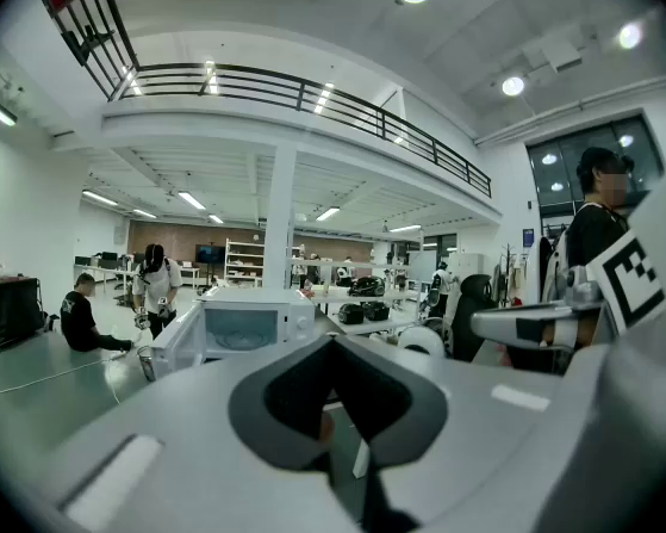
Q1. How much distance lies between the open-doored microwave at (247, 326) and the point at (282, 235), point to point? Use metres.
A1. 1.051 metres.

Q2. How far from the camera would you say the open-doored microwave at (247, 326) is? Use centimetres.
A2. 78.8 centimetres.

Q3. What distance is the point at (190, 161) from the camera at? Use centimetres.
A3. 209.2 centimetres.

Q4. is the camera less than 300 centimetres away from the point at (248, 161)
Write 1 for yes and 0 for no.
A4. 1

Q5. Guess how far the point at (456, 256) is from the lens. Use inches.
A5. 178.9 inches.

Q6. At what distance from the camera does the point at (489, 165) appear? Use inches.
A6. 143.4 inches.

